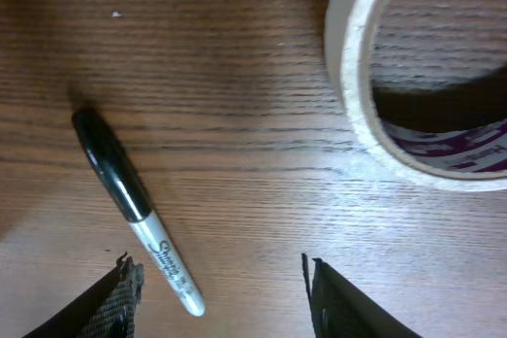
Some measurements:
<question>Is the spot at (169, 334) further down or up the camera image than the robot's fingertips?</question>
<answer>down</answer>
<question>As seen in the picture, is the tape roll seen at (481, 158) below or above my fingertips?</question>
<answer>above</answer>
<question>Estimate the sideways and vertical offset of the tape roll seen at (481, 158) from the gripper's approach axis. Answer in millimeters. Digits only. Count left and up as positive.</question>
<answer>(-81, 31)</answer>
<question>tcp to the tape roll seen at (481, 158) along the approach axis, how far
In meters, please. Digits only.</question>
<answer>0.018</answer>
